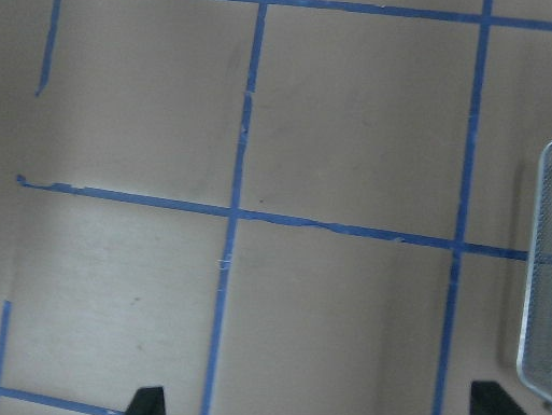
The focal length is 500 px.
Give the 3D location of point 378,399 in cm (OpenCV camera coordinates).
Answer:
(10.6, 19.8, 51.4)

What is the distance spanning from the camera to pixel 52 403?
557 mm

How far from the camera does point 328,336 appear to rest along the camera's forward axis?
523 mm

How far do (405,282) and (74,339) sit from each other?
0.367m

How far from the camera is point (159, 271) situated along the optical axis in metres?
0.550

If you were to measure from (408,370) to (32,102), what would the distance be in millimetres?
510

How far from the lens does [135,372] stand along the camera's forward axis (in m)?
0.547

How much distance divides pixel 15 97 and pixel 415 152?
457 millimetres

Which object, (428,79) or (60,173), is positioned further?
(60,173)

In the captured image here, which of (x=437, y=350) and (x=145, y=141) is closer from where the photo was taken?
(x=437, y=350)

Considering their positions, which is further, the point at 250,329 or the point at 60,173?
the point at 60,173

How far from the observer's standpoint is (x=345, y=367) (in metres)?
0.520

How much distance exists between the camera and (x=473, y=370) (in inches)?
19.81

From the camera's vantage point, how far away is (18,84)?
583mm

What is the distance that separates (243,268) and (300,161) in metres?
0.131

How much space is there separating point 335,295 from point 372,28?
0.938 feet

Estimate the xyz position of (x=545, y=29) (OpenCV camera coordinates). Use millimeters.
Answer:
(275, -182, 512)

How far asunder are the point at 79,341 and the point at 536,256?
49.4 centimetres

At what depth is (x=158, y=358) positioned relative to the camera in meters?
0.545

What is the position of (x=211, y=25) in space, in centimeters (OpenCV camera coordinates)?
(-7.1, -20.1, 55.8)

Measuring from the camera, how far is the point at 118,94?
0.567 meters
